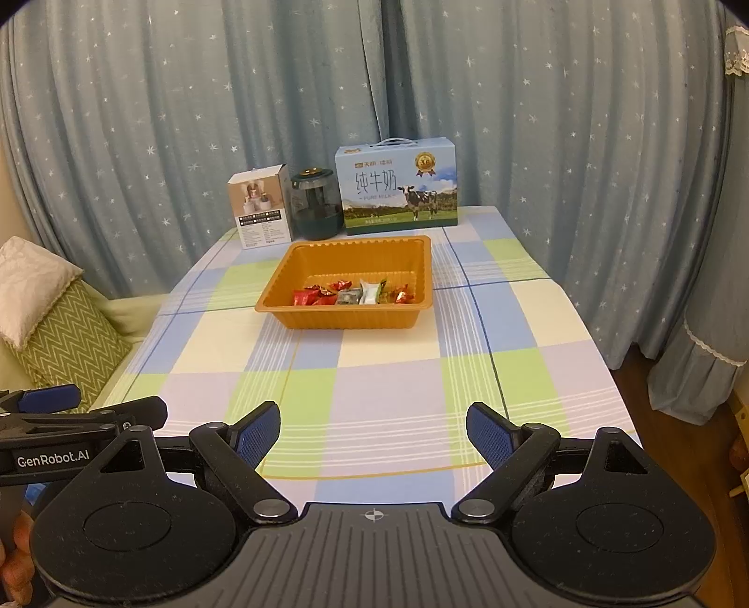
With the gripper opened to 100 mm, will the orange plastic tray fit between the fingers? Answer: No
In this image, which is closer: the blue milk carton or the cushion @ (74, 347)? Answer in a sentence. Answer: Of the blue milk carton and the cushion @ (74, 347), the shallower in depth is the blue milk carton.
